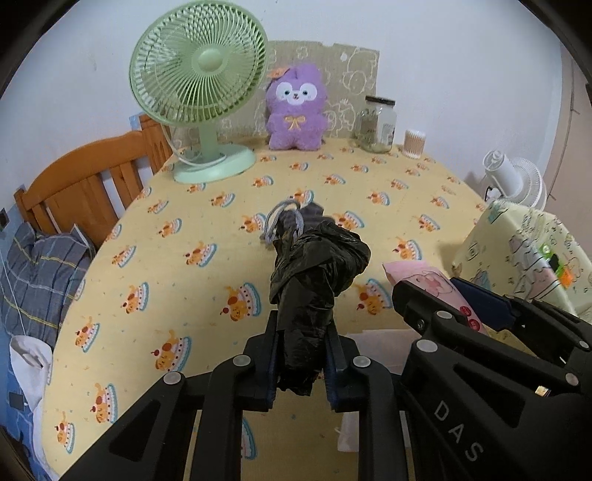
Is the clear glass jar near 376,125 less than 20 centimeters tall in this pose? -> Yes.
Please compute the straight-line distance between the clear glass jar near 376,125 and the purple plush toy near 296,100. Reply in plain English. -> Roughly 18.9 centimeters.
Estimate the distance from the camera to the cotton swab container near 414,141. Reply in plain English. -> The cotton swab container near 414,141 sits about 46.2 centimeters away.
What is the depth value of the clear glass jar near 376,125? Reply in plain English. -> Roughly 44.0 centimeters.
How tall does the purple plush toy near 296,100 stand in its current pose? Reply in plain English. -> Its top is 18.4 centimeters up.
